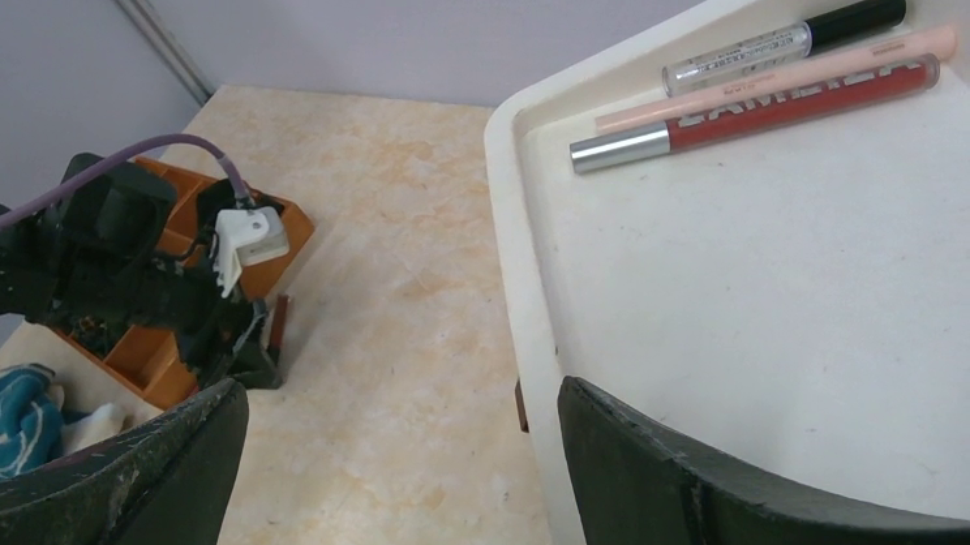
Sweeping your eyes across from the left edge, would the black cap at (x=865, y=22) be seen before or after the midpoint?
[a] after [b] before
a
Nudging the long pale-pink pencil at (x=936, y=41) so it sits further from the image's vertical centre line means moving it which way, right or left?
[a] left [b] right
b
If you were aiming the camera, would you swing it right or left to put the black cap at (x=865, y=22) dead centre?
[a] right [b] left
a
